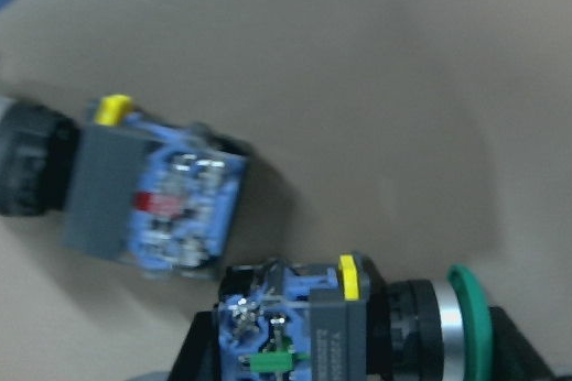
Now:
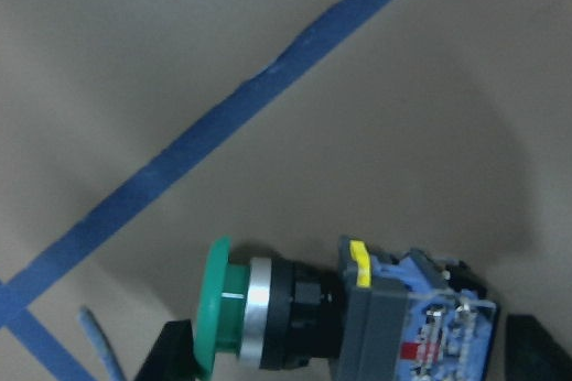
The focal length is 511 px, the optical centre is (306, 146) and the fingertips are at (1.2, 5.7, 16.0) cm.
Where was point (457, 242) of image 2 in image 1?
[256, 131]
